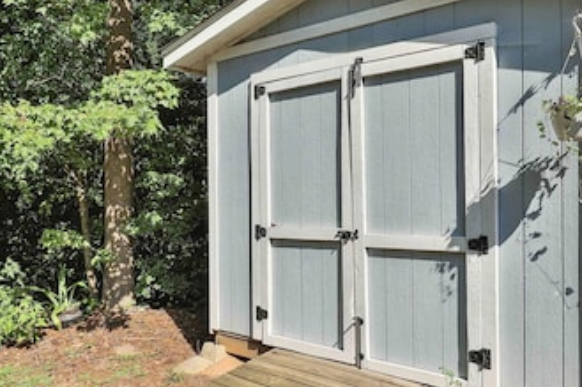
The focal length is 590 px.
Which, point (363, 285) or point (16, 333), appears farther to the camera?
point (16, 333)

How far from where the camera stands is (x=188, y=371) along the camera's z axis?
4744 millimetres

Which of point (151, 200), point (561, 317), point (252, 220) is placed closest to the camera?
point (561, 317)

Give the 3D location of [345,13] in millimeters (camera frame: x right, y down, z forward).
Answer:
(359, -1198, 3956)

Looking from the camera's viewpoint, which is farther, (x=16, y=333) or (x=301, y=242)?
(x=16, y=333)

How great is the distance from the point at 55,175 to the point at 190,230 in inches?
69.9

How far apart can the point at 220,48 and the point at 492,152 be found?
8.47 ft

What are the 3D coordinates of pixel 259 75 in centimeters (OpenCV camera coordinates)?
(-25, -91, 456)

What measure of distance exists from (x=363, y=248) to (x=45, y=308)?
13.5 feet

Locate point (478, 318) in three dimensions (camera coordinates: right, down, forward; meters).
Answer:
(1.03, 0.70, 3.28)

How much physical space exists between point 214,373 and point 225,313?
49 centimetres

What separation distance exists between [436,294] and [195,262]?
157 inches

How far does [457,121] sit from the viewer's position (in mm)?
3406

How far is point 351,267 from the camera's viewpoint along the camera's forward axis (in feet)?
12.8

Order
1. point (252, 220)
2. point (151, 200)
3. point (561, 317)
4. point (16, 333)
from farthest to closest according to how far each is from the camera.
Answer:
point (151, 200) → point (16, 333) → point (252, 220) → point (561, 317)

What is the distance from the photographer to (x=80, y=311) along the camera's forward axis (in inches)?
247

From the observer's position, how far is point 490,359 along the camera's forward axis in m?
3.24

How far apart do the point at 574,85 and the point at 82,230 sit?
5394 mm

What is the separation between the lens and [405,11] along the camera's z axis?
362 cm

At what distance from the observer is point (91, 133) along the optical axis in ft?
17.4

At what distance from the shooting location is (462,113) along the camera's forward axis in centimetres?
337

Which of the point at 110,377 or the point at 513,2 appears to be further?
the point at 110,377

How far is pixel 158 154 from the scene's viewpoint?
668 cm
